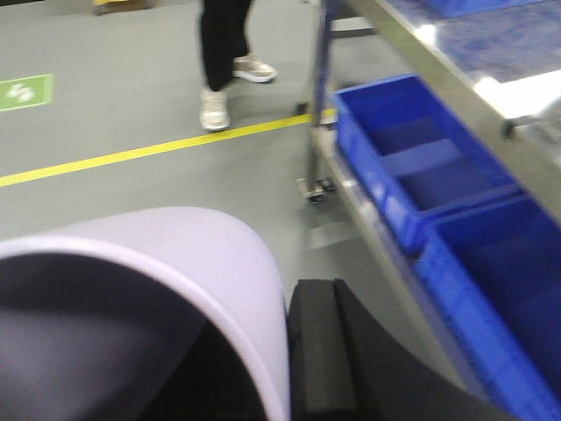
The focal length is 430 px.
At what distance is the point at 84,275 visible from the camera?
4.79 inches

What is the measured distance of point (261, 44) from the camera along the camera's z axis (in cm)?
251.5

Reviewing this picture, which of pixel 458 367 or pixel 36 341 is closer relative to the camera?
pixel 36 341

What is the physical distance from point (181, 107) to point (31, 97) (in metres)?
0.745

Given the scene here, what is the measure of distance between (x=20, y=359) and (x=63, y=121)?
2151 mm

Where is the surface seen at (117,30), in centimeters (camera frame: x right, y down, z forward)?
(-97.3, -98.8, 262.2)

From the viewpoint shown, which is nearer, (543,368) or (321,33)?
(543,368)

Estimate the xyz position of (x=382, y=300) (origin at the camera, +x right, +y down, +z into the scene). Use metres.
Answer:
(0.325, 0.336, 1.384)

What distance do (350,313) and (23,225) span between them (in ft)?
5.797

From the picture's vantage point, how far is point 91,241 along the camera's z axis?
0.240ft

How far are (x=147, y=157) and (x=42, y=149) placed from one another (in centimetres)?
46.2

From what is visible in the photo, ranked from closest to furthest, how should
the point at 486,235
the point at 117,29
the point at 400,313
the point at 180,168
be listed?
1. the point at 486,235
2. the point at 400,313
3. the point at 180,168
4. the point at 117,29

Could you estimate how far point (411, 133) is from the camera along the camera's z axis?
4.314 feet

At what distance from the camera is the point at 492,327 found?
755 mm

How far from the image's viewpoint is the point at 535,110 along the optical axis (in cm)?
59.1

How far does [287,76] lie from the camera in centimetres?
227.3

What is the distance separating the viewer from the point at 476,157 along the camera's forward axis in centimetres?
120.5

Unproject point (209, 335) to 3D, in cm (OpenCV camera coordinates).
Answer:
(-2.1, 4.2, 13.1)

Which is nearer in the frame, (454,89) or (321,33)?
(454,89)

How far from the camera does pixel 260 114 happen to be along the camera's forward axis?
6.723 feet

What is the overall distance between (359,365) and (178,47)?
262.3cm

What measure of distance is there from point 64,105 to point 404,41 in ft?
6.049

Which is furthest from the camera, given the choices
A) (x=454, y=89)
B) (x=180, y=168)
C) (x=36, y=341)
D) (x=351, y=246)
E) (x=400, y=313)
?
(x=180, y=168)
